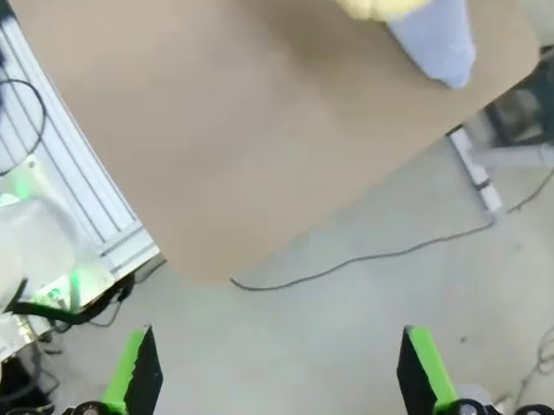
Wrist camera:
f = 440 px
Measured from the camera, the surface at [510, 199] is 1557 mm away.
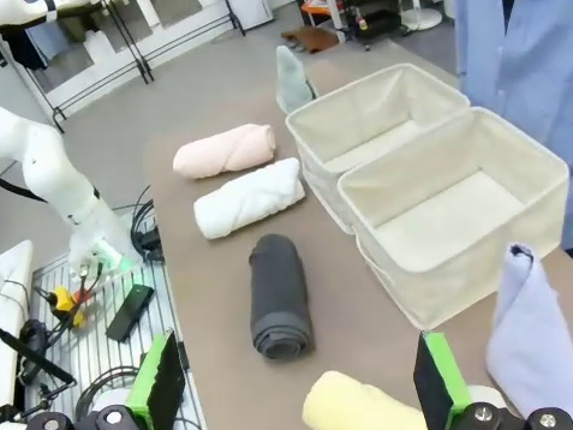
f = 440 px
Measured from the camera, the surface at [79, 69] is 3883 mm away.
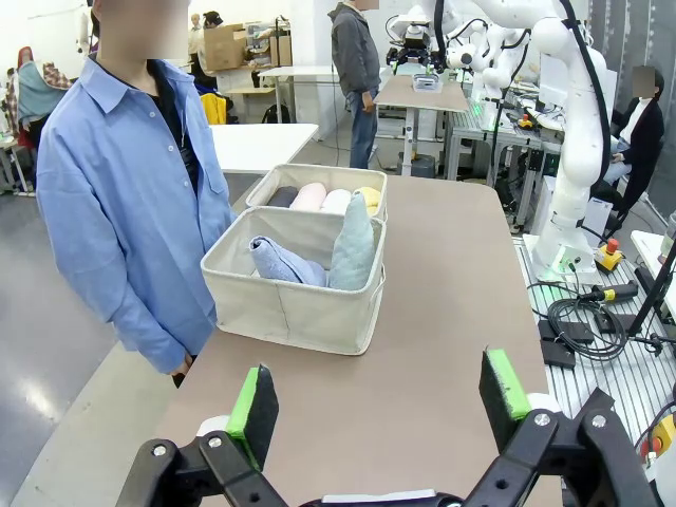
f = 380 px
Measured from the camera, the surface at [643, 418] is 591 mm away.
